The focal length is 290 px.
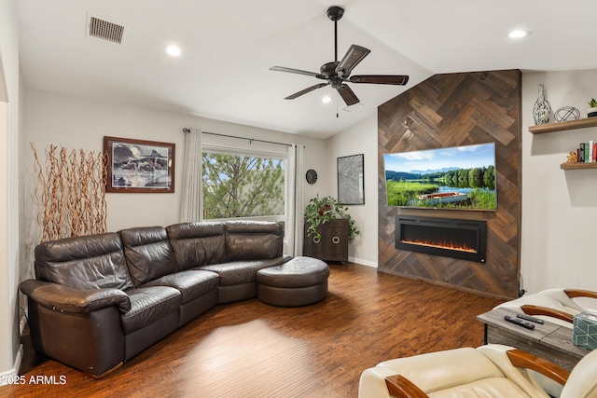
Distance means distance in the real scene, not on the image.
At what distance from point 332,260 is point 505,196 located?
9.96 ft

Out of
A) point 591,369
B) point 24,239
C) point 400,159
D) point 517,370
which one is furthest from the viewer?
point 400,159

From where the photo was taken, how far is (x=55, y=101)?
11.2 feet

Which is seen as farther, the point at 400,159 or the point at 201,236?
the point at 400,159

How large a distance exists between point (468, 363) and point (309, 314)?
208 centimetres

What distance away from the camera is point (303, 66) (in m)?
3.66

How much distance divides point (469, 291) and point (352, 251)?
2248 mm

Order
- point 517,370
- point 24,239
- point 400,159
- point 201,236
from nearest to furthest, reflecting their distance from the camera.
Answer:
point 517,370 → point 24,239 → point 201,236 → point 400,159

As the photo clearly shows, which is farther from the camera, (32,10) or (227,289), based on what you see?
(227,289)

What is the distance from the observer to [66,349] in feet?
7.49

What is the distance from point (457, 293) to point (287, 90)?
12.3 feet

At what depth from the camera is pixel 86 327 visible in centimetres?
218

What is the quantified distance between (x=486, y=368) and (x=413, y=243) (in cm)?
342

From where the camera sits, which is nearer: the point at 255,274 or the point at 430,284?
the point at 255,274

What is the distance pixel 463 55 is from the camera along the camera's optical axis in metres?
3.42

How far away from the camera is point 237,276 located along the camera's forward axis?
3756 mm

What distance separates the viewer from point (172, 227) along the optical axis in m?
3.99

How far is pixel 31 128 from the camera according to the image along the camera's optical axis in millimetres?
3281

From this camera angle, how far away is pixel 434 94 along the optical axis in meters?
4.57

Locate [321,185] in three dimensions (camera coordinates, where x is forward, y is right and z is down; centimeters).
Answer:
(638, 49, -28)

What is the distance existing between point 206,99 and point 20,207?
2417mm

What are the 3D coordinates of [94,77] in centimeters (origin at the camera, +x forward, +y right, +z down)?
(325, -225, -134)

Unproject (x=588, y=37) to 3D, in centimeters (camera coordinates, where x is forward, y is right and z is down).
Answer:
(264, 259, -144)
